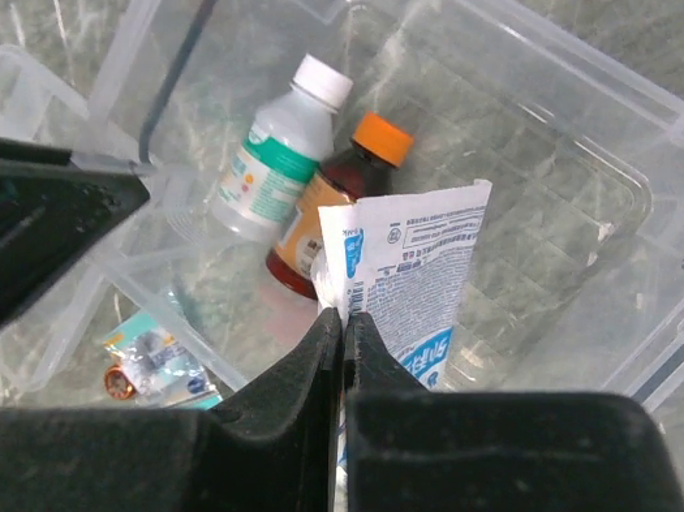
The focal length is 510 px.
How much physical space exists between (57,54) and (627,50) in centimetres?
36.4

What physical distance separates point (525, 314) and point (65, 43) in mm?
355

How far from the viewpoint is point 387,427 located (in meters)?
0.03

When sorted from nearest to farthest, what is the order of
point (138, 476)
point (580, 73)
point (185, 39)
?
point (138, 476) → point (580, 73) → point (185, 39)

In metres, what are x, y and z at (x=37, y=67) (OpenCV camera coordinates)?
(-0.219, -0.136, 0.376)

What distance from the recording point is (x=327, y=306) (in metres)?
0.14

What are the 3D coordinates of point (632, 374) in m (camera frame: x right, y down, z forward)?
(0.150, 0.061, 0.255)

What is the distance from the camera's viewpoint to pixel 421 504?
2.9 cm

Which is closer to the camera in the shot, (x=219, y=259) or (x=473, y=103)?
(x=473, y=103)

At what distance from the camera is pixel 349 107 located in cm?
29.4

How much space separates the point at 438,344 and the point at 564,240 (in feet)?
0.35

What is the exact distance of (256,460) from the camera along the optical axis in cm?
4.5

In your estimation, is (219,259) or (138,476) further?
(219,259)

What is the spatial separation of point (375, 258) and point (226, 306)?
0.21 metres

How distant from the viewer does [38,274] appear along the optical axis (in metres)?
0.20

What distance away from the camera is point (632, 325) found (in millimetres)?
252

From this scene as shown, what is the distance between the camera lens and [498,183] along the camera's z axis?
269mm

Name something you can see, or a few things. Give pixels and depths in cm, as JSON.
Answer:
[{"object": "open kit", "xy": [671, 120], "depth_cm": 23.6}, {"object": "orange cap", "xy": [384, 140], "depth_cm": 25.1}, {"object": "white bottle", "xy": [270, 159], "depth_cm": 26.6}]
